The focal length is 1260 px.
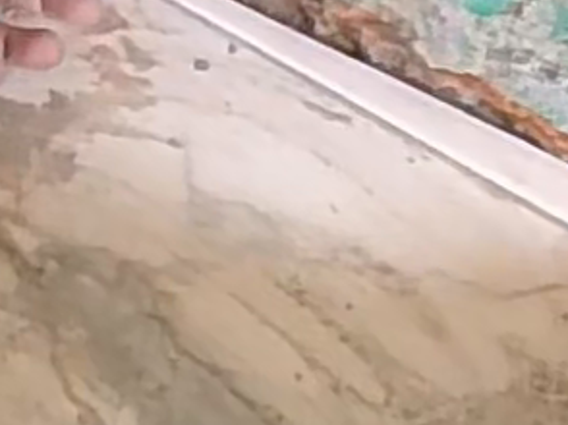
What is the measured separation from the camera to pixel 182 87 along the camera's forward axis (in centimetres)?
60.0

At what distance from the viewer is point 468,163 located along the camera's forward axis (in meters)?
0.574

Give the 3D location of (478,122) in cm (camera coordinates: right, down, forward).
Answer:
(9.0, -4.2, 57.8)

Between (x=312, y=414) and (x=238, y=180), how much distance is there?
112 mm

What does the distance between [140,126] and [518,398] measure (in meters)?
0.215

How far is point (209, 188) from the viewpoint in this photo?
583mm

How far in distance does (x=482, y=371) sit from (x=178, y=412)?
0.136 meters

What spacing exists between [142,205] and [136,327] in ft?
0.185

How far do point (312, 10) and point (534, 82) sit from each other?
7.67 inches

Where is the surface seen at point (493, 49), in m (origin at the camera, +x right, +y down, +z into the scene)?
(0.071, -0.055, 0.423)

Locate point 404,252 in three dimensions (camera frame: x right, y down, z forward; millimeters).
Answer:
(55, 18, 567)

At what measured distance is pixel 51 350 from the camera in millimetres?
572

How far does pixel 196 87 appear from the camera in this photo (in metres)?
0.598

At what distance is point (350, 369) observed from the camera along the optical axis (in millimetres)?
558

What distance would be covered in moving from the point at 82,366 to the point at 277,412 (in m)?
0.089

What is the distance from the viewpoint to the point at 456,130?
0.578 m

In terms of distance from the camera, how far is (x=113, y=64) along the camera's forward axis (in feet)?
1.986

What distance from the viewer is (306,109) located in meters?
0.588
